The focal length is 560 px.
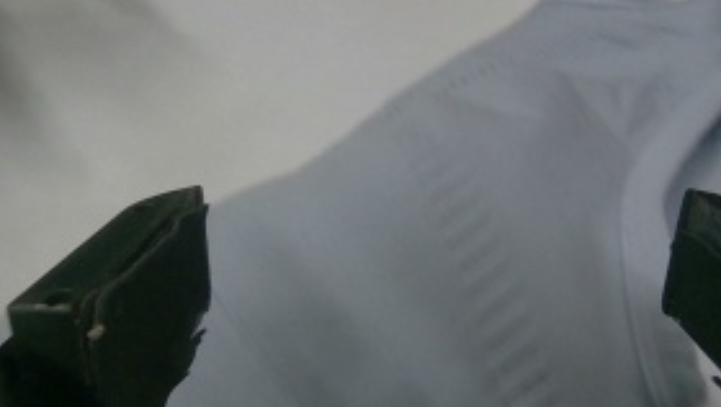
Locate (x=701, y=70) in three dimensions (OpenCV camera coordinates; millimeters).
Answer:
(145, -56, 231)

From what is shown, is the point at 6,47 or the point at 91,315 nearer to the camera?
the point at 91,315

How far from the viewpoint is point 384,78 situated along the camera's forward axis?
0.293 meters

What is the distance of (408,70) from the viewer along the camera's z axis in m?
0.295

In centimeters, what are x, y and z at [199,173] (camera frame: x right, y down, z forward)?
(-7.3, -1.4, 25.9)

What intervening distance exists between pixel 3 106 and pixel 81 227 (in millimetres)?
111

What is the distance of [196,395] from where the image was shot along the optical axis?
176 mm

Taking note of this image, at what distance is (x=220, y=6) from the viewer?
1.158 feet

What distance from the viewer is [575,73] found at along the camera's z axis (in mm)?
239

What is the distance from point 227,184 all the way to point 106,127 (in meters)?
0.081

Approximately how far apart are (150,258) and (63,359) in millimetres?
16

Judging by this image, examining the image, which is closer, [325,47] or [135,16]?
[325,47]

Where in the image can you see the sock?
[505, 266]

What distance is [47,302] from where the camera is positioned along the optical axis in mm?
63

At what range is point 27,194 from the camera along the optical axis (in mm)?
258

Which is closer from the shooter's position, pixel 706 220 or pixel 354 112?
pixel 706 220

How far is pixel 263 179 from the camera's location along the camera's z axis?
25.4 cm

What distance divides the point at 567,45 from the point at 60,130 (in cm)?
25.2
